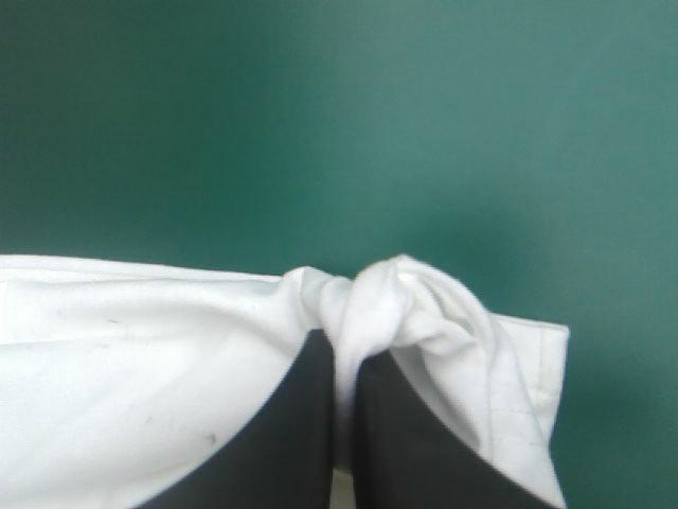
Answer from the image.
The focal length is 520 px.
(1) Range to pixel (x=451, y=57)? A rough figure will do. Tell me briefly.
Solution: Somewhere near 15 centimeters.
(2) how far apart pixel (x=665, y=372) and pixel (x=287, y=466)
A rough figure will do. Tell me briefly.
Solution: 11 centimeters
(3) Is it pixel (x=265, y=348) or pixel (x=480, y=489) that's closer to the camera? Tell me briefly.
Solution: Pixel (x=480, y=489) is nearer the lens.
